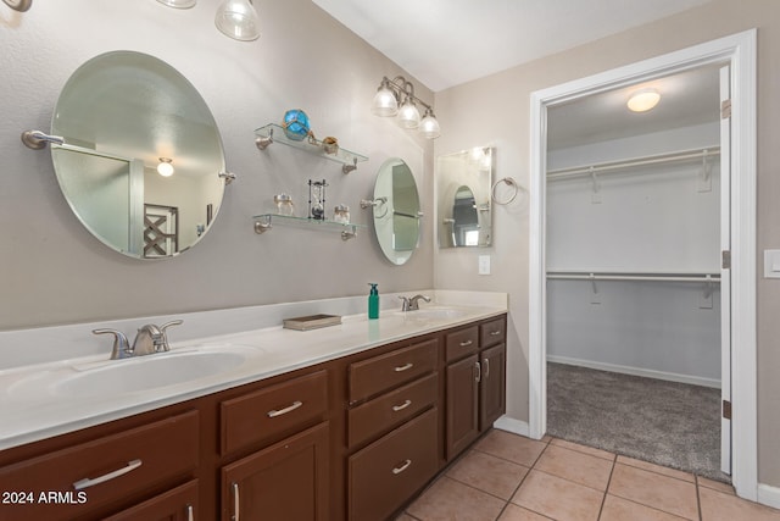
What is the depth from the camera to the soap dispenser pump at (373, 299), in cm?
198.0
